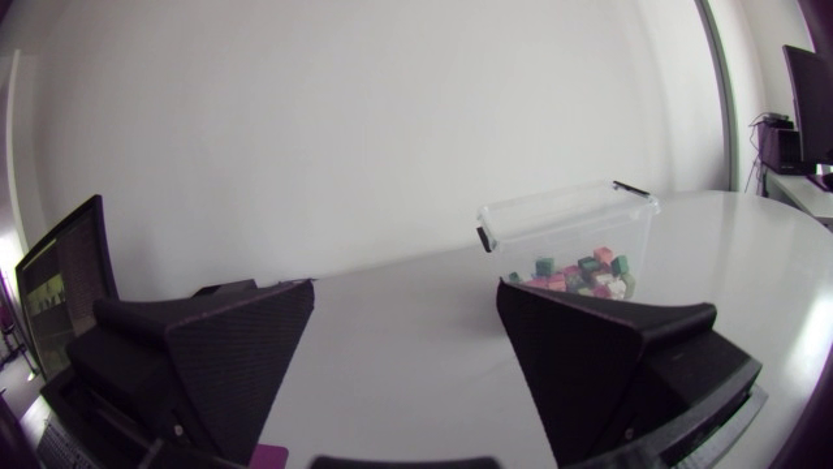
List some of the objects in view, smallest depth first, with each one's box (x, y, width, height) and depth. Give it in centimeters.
- clear plastic storage box: [478, 181, 182, 119]; 34.6 cm
- colored cube block: [594, 246, 19, 18]; 35.8 cm
- colored cube block: [578, 257, 22, 17]; 36.7 cm
- colored cube block: [612, 255, 17, 21]; 36.7 cm
- colored cube block: [535, 258, 19, 19]; 36.9 cm
- colored cube block: [548, 274, 18, 18]; 37.9 cm
- colored cube block: [565, 275, 25, 17]; 38.0 cm
- colored cube block: [607, 279, 20, 21]; 38.5 cm

